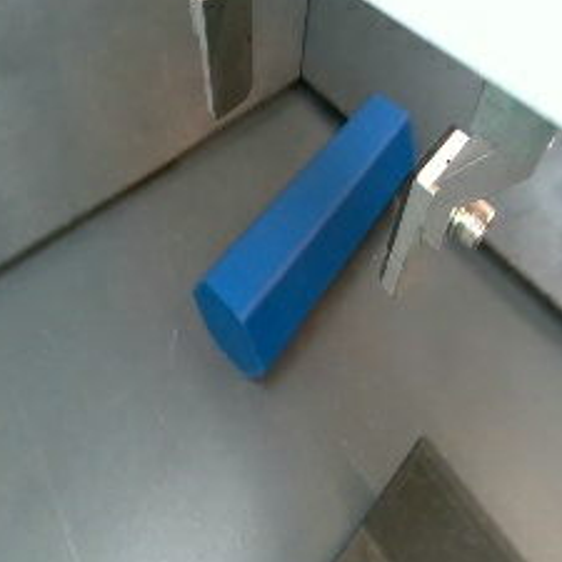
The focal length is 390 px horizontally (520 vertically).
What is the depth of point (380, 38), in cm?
28.7
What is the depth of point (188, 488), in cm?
18.0
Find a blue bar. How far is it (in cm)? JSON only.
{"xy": [256, 300], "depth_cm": 17.7}
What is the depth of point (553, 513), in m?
0.180
